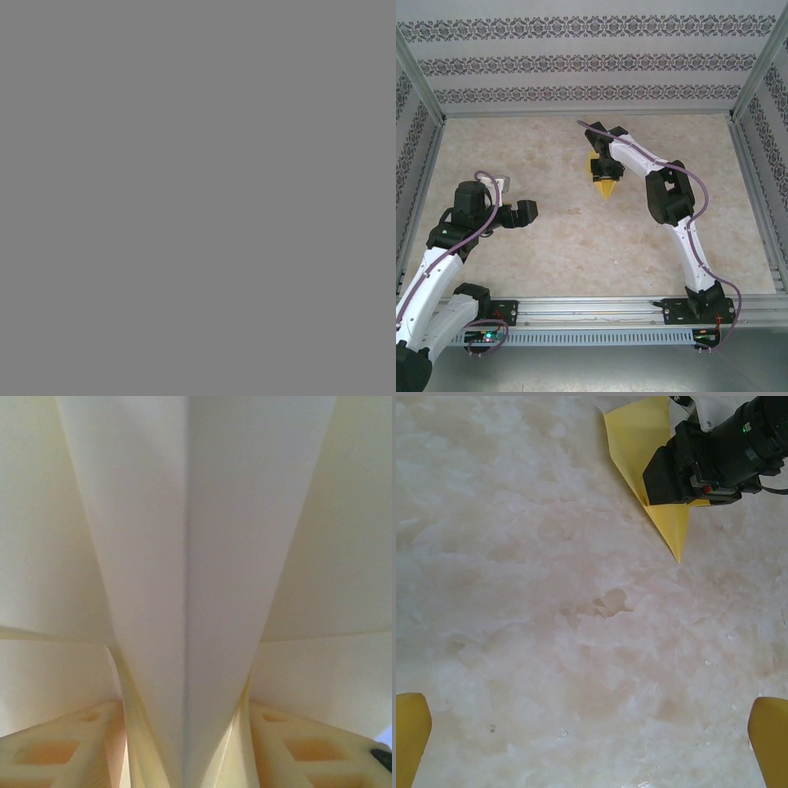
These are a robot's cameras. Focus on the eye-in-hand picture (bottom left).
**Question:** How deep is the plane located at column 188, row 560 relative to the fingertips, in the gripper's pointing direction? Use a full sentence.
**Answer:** To be level with the plane located at column 188, row 560, the gripper must still advance 0.6 cm.

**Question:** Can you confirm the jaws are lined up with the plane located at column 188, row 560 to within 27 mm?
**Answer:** no

